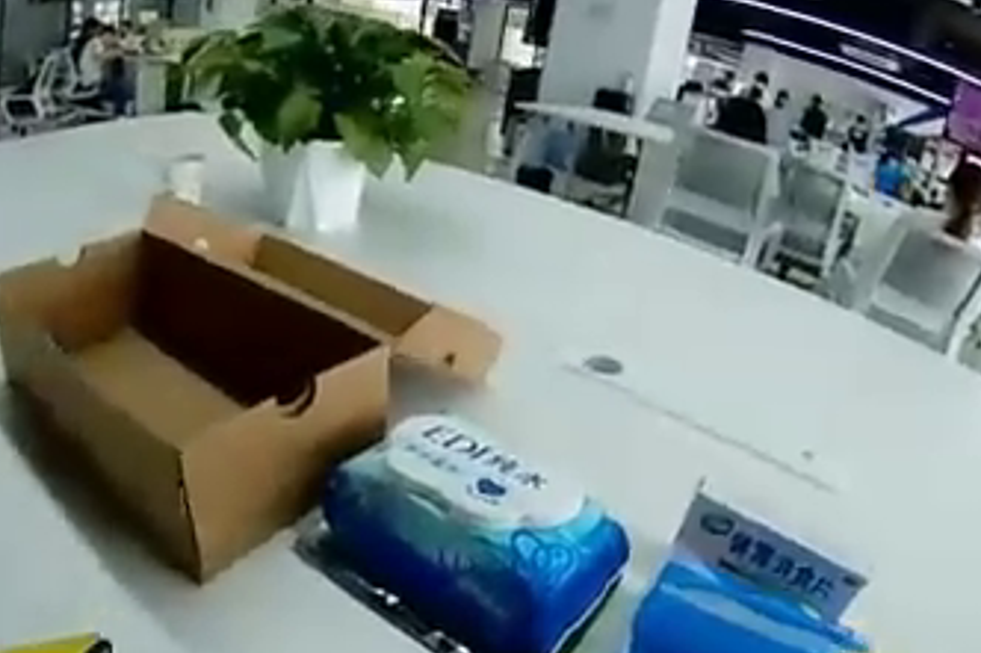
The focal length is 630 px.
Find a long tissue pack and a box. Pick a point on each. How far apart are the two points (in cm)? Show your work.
Long tissue pack: at (491, 551), depth ≈ 27.7 cm
Box: at (202, 379), depth ≈ 45.7 cm
Gap in the image plane ≈ 23.2 cm
Depth gap = 45.7 - 27.7 = 18.0 cm
Distance = sqrt(gap in the image plane^2 + depth gap^2) = sqrt(23.2^2 + 18.0^2) = 29.4 cm
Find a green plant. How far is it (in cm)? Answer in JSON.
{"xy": [314, 75], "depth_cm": 67.6}
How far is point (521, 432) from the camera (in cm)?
47.1
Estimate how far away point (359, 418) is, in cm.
36.5
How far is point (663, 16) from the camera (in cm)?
495.6
